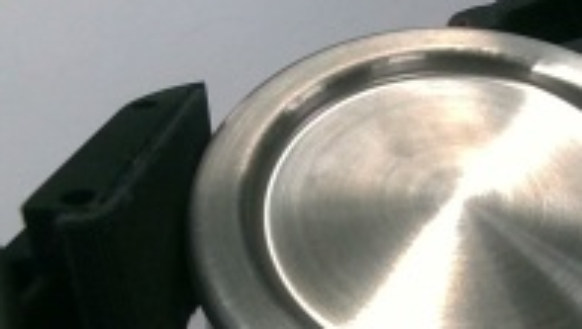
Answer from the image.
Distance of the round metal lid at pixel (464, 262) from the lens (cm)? 7.9
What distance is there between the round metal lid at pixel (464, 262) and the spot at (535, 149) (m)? 0.022
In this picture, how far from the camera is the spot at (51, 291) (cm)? 7.8
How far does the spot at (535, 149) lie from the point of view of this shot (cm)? 8.8
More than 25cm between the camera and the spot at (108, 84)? Yes.
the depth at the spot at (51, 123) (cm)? 37.4
